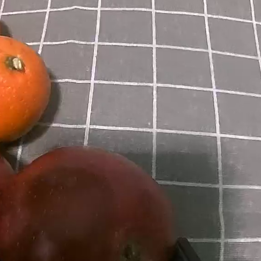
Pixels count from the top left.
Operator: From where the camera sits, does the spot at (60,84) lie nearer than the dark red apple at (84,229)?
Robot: No
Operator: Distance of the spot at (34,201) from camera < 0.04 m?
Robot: No
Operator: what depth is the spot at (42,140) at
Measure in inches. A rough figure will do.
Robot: 6 in
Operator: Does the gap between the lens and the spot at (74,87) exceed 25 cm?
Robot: No
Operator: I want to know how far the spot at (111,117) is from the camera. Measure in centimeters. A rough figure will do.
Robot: 17 cm
